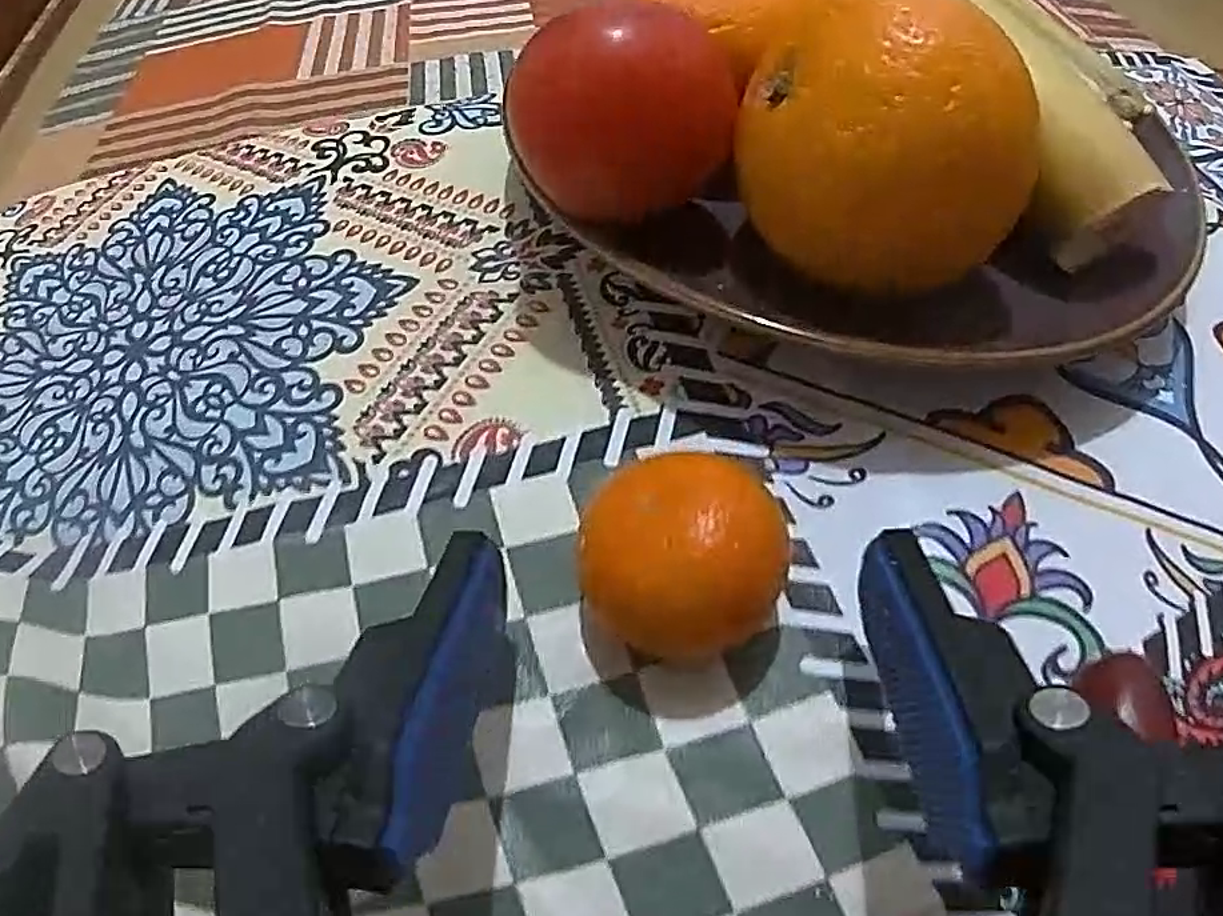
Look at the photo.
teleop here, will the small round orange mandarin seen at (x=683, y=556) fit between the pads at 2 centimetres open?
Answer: No.
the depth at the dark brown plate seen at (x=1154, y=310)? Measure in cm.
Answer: The camera is 16.4 centimetres from the dark brown plate seen at (x=1154, y=310).
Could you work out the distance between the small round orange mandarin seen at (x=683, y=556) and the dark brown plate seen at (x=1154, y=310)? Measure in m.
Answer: roughly 0.122 metres
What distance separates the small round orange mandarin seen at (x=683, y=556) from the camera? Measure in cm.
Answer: Maybe 11.8 centimetres.
